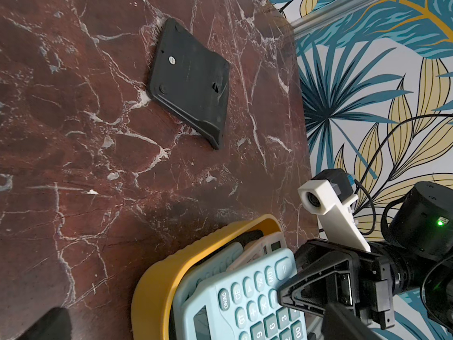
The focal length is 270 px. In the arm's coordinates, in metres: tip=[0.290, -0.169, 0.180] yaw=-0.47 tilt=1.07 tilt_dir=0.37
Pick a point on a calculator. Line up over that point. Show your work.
Calculator: at (240, 337)
Where the gripper would land: (24, 276)
Offset right in the picture ≈ 0.144 m
Offset up in the picture ≈ -0.055 m
Picture right, in the arm's axes = (cos(yaw), sin(yaw)) = (cos(-0.47), sin(-0.47)) = (0.892, -0.453)
Picture up, in the arm's axes = (-sin(yaw), cos(yaw)) = (0.453, 0.892)
Move = offset right · picture right + offset up · picture up = 0.144 · (0.892, -0.453) + (-0.055) · (0.453, 0.892) = (0.104, -0.114) m
Target = tip + move = (0.290, -0.169) + (0.104, -0.114) = (0.394, -0.283) m
Length of the move = √(0.104² + (-0.114)²) = 0.154 m
Lined up already (within 0.02 m)? 0.154 ≥ 0.02, so no
